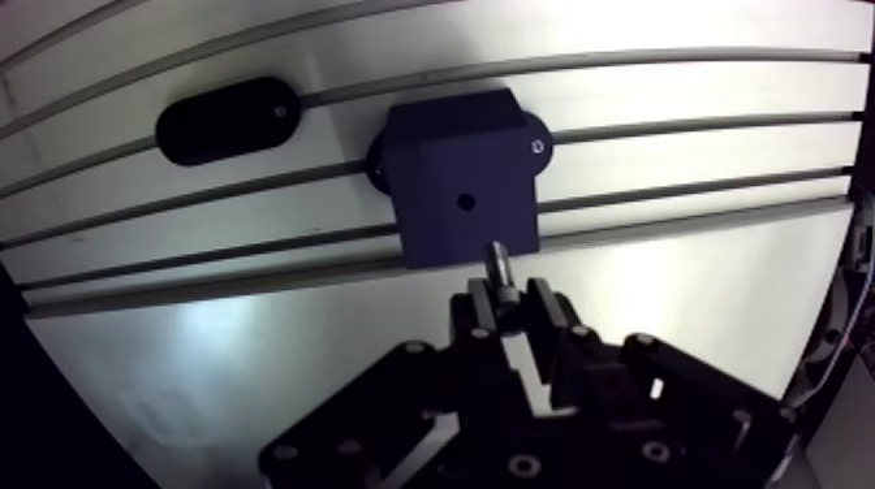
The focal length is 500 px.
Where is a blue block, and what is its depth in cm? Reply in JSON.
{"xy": [443, 148], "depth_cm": 23.9}
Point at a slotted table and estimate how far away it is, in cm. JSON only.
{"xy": [676, 325], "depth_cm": 38.3}
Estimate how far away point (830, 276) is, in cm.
34.9
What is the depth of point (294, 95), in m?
0.287
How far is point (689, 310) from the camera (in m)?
0.374
